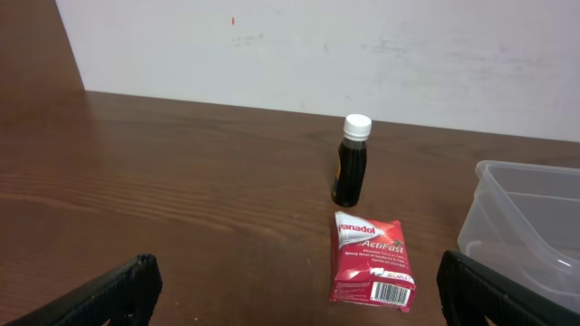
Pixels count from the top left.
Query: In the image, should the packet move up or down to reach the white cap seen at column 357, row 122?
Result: up
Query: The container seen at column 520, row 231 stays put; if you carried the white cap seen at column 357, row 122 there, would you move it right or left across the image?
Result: right
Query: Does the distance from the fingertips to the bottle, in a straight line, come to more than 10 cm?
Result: yep
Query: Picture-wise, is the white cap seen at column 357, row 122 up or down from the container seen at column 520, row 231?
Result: up
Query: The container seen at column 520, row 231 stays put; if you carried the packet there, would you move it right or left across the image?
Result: right
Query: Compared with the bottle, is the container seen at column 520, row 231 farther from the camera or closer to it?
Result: closer
